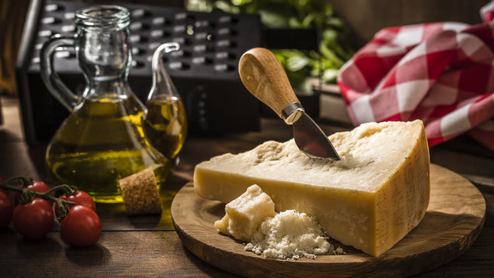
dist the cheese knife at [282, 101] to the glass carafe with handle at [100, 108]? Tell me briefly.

Roughly 15.9 cm.

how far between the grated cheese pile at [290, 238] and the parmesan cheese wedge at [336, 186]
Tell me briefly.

About 4.8 cm.

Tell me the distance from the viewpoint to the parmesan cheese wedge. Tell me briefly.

About 56.2 cm.

